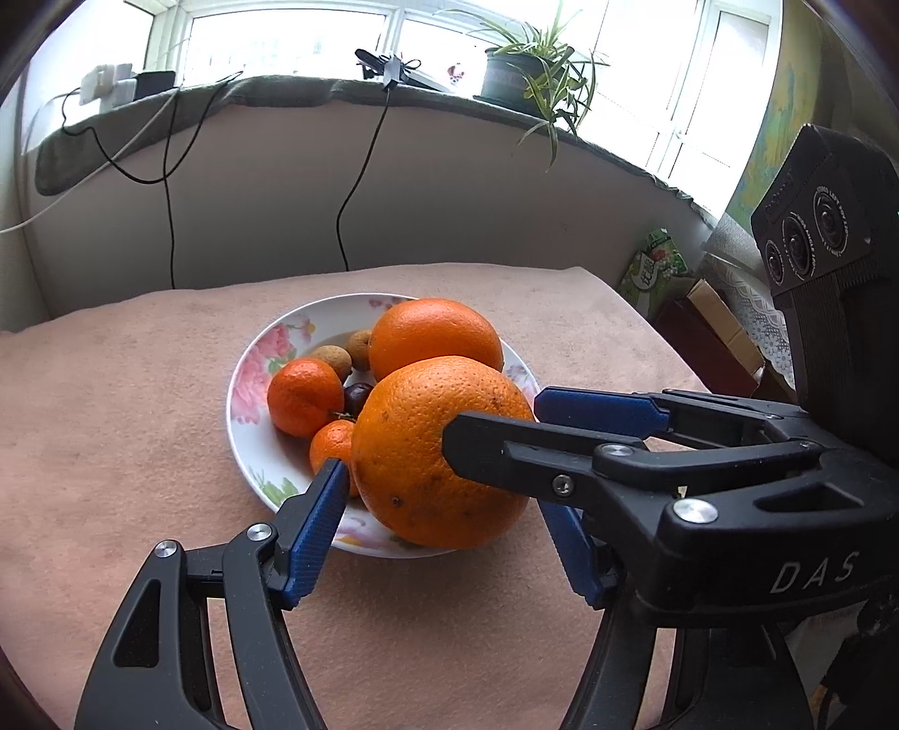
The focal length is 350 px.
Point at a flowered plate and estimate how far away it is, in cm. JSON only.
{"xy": [273, 460], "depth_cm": 14.6}
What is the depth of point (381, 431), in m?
0.111
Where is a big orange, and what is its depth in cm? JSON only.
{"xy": [407, 485], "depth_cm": 10.5}
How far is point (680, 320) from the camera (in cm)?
67.6
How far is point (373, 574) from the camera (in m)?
0.136
